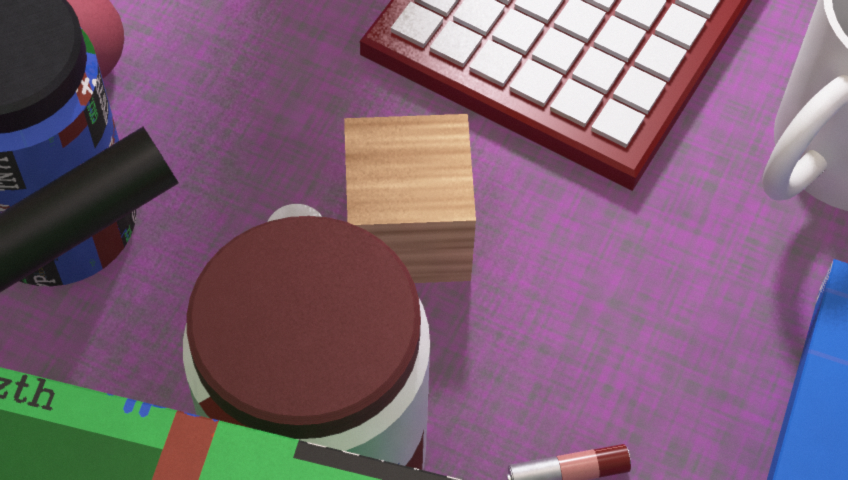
From this vantage point, how far off is the jar at (312, 339)?
Options: 50.0 centimeters | 33.4 centimeters | 22.3 centimeters

50.0 centimeters

Is it the case that the spot at pixel (419, 26) is closer to the camera than the mug at (831, 101)?
Options: Yes | No

No

Estimate the distance from the camera to the block at (414, 190).
Options: 123.0 centimeters | 29.8 centimeters | 60.5 centimeters | 14.6 centimeters

60.5 centimeters

Looking at this photo, what's the depth of the spot at pixel (846, 91)?
Options: 59.1 centimeters | 39.7 centimeters

59.1 centimeters

Which lies at the greater depth: the spot at pixel (23, 135) or the spot at pixel (209, 71)?
Options: the spot at pixel (209, 71) | the spot at pixel (23, 135)

the spot at pixel (209, 71)

Could you check if the spot at pixel (406, 332) is closer to the camera than 81 centimeters?
Options: Yes | No

Yes

what depth is the spot at pixel (698, 401) at
Options: 32.0 centimeters | 16.6 centimeters | 61.6 centimeters | 8.6 centimeters

61.6 centimeters

So how far is the mug at (831, 101) from the block at (414, 190)?
Options: 134.3 centimeters | 31.8 centimeters | 15.5 centimeters | 65.4 centimeters

15.5 centimeters

